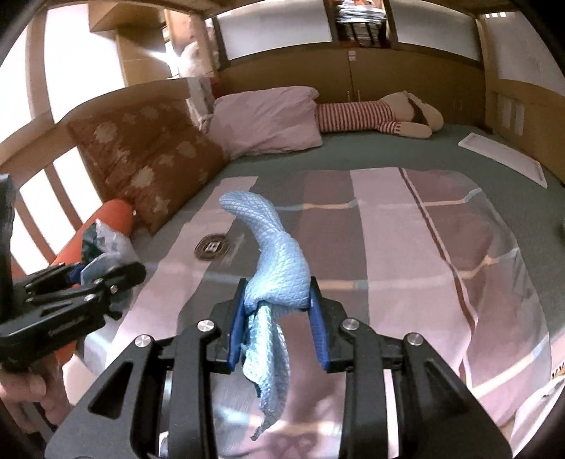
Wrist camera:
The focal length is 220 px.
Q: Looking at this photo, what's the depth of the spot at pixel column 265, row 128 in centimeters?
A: 80.5 cm.
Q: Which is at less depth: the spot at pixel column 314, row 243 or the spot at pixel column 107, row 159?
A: The spot at pixel column 314, row 243.
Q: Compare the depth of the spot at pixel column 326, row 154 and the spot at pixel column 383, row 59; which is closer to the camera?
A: The spot at pixel column 326, row 154.
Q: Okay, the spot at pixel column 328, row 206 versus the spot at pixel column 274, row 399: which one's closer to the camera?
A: The spot at pixel column 274, row 399.
